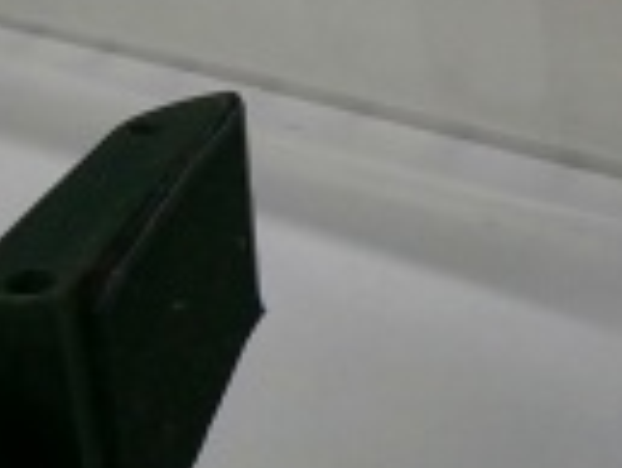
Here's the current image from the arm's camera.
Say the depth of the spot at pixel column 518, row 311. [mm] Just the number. 184
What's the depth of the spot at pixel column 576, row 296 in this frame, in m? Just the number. 0.182
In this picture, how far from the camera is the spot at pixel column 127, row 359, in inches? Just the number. 3.0
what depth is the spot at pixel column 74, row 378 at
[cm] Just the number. 7.3
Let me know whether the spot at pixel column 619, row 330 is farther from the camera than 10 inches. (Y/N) N
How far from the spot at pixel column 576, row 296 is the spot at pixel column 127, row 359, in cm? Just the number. 12.0
